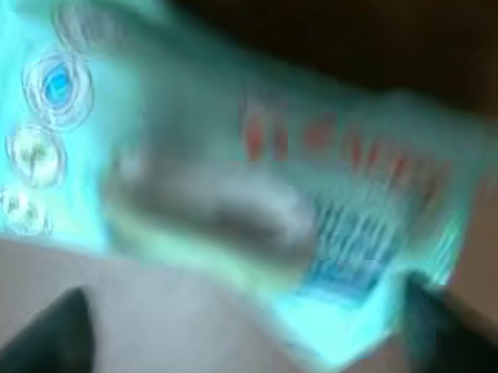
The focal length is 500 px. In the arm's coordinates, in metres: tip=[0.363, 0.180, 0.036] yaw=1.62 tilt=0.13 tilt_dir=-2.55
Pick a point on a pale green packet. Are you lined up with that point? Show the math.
Pale green packet: at (95, 78)
Where the gripper would land: (237, 282)
Error right in the picture ≈ -0.030 m
Error up in the picture ≈ 0.043 m
Picture right, in the arm's axes = (cos(yaw), sin(yaw)) = (cos(1.62), sin(1.62)) = (-0.049, 0.999)
Picture up, in the arm's axes = (-sin(yaw), cos(yaw)) = (-0.999, -0.049)
Move = error right × picture right + error up × picture up = -0.030 × (-0.049, 0.999) + 0.043 × (-0.999, -0.049) = (-0.041, -0.032) m
New position = tip + move = (0.363, 0.180) + (-0.041, -0.032) = (0.322, 0.148) m
Length of the move = √((-0.041)² + (-0.032)²) = 0.052 m
Lined up (within 0.02 m)? 0.052 ≥ 0.02, so no
